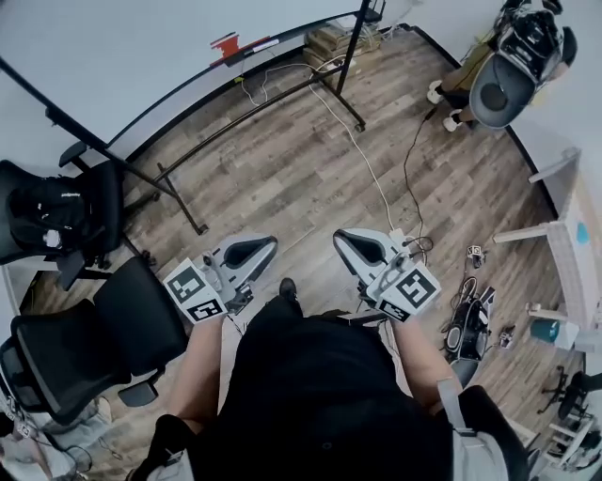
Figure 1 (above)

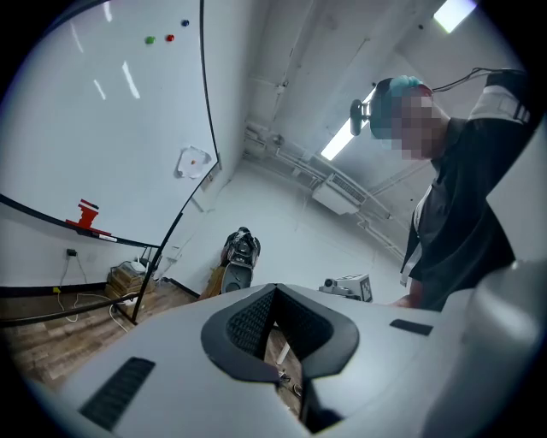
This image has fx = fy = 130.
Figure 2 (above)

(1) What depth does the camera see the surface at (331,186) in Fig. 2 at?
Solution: around 2.46 m
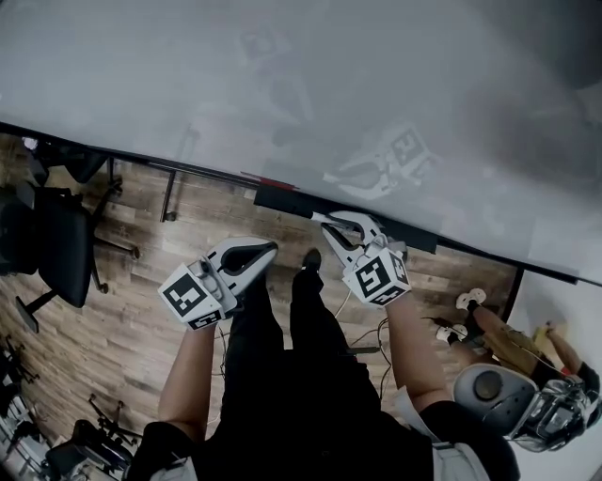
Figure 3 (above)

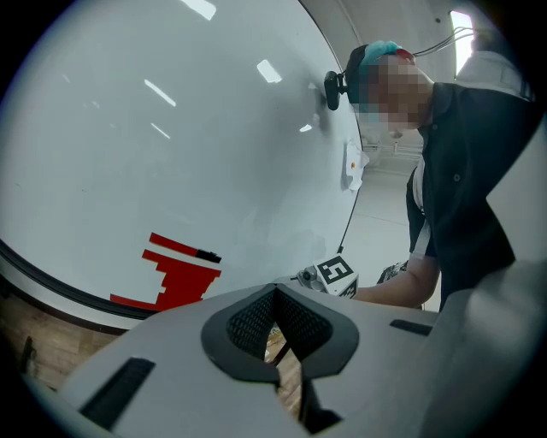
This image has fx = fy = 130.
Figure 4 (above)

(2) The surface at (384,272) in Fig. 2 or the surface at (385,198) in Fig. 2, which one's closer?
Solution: the surface at (385,198) in Fig. 2
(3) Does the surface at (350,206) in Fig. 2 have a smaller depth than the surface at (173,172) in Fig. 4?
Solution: no
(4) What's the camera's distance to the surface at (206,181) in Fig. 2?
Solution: around 1.94 m
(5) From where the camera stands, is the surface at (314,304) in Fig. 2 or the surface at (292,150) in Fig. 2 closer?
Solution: the surface at (314,304) in Fig. 2
